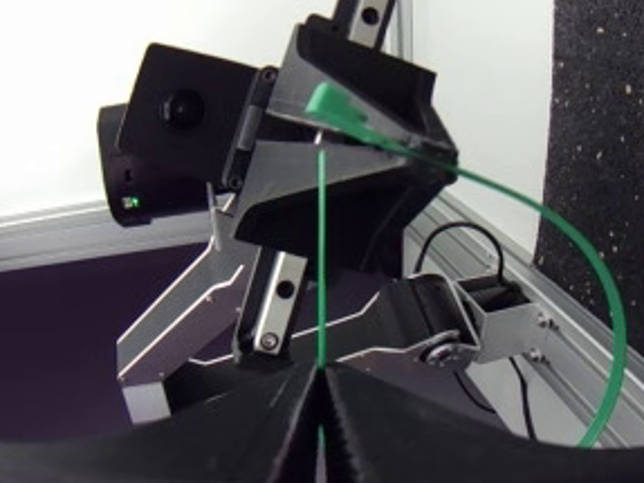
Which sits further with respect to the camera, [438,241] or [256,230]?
[438,241]

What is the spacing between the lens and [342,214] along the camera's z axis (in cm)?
15.3

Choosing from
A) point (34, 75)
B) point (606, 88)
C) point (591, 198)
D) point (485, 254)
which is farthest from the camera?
point (34, 75)

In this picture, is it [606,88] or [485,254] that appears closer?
[606,88]

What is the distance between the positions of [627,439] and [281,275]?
32.7cm

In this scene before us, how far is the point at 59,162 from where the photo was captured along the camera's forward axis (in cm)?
70.2

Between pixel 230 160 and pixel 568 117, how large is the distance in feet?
1.079

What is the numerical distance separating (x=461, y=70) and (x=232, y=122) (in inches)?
18.98

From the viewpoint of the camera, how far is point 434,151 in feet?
0.296

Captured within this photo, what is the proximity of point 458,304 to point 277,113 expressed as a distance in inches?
13.83

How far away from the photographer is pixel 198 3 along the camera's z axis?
0.658 metres

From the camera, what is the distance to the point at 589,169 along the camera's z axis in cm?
37.7

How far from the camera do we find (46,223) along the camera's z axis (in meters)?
0.695

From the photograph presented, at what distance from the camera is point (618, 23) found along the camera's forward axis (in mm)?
306

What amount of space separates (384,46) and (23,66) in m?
0.544

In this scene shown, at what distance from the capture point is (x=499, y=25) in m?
0.483

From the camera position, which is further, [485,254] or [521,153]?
[485,254]

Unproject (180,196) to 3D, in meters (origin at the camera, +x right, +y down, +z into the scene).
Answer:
(-0.070, -0.022, 0.245)

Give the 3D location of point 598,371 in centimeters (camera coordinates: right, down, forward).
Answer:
(22.3, 10.6, 36.1)

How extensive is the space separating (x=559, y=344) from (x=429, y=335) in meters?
0.119

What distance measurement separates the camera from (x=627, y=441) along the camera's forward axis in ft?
1.070

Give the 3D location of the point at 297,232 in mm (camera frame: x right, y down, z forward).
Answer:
(-8, -3, 156)

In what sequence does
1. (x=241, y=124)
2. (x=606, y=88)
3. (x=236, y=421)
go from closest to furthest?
(x=236, y=421) < (x=241, y=124) < (x=606, y=88)
